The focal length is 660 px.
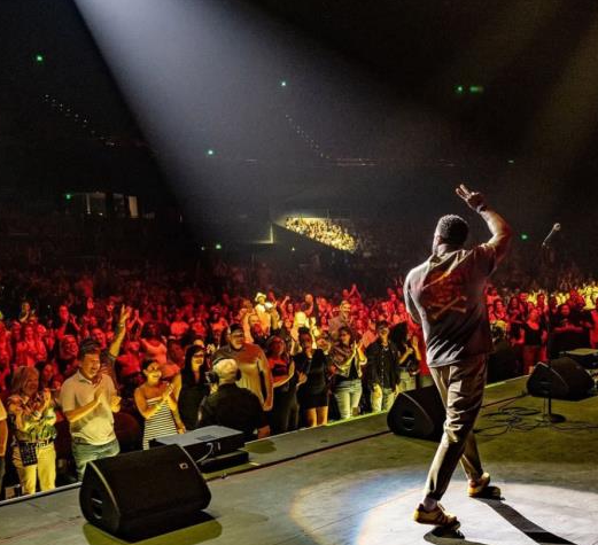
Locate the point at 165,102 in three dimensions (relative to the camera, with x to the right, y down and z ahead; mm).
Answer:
(-3448, -4398, 17151)

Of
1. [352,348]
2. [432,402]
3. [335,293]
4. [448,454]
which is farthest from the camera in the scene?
[335,293]

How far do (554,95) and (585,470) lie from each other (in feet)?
40.1

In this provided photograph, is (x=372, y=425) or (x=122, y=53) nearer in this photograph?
(x=372, y=425)

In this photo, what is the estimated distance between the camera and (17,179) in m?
15.3

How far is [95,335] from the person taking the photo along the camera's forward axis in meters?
6.45

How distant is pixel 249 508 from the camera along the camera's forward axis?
3112 millimetres

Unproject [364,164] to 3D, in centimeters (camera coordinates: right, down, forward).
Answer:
(209, -343, 2094)

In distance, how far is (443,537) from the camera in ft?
8.54

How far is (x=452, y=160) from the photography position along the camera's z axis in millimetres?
18974

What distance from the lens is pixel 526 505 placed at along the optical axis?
295 cm

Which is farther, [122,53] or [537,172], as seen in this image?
[537,172]

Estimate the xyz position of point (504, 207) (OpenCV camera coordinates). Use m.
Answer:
(5.82, -1.85, 18.54)

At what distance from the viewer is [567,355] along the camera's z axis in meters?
6.55

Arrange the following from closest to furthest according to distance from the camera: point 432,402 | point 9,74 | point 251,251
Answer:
1. point 432,402
2. point 9,74
3. point 251,251

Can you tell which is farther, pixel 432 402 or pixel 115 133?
pixel 115 133

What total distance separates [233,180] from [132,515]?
724 inches

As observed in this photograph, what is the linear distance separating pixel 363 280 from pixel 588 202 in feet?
25.9

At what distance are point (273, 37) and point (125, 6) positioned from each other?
320 centimetres

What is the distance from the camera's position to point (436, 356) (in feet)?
9.20

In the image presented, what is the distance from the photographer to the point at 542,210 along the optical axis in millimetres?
18277

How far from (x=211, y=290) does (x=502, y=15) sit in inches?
248

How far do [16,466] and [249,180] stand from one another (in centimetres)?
1703
